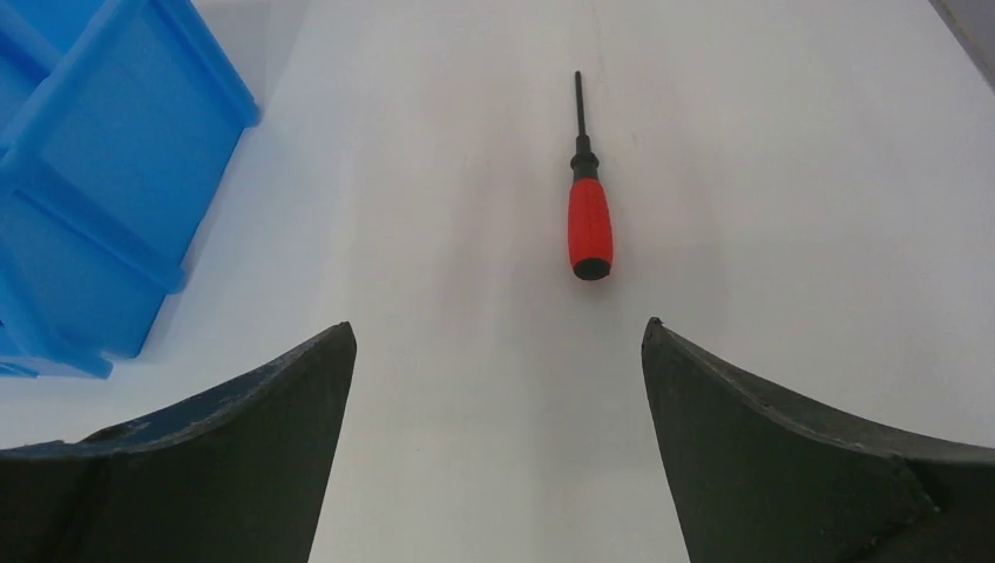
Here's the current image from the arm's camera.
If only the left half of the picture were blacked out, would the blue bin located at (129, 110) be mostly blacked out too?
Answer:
Yes
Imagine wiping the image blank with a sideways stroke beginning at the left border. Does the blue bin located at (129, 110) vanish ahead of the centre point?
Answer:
Yes
